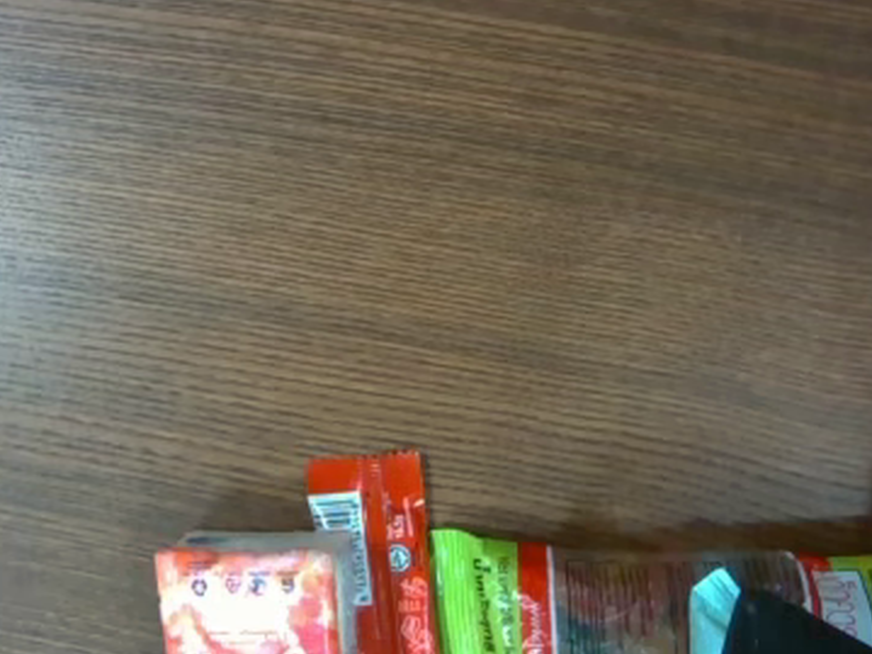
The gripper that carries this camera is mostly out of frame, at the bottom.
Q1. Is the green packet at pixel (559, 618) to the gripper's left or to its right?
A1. right

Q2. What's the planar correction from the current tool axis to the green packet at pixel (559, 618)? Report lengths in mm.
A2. 58 millimetres right and 89 millimetres down

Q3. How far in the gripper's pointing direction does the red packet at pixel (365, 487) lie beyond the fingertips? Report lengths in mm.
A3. about 124 millimetres

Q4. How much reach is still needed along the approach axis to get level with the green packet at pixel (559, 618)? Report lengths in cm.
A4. about 9.2 centimetres

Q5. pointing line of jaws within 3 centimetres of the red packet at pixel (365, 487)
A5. no

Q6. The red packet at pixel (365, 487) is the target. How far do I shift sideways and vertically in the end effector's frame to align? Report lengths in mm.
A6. 5 millimetres right and 68 millimetres down

